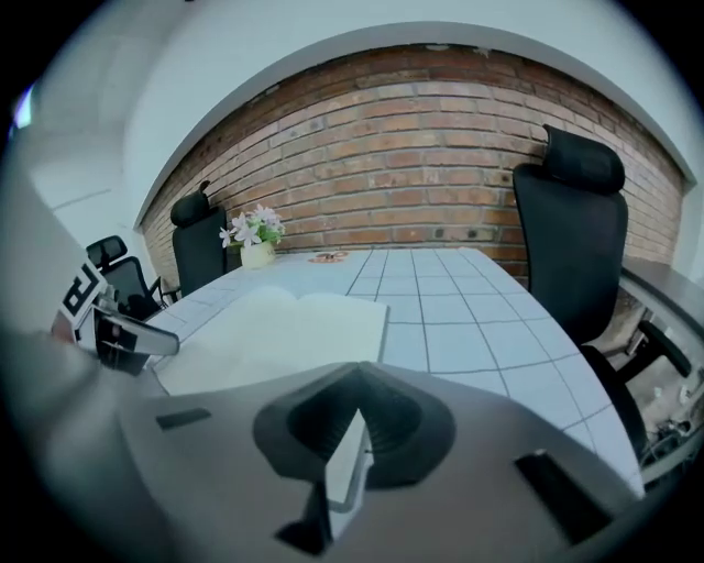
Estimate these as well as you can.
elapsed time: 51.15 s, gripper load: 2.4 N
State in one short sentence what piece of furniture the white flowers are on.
The white flowers are in a pot on the table.
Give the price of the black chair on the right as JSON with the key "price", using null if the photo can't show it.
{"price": null}
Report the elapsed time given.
51.15 s
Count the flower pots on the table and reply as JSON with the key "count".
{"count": 1}
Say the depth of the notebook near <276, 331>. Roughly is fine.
Roughly 20 centimetres from the viewpoint.
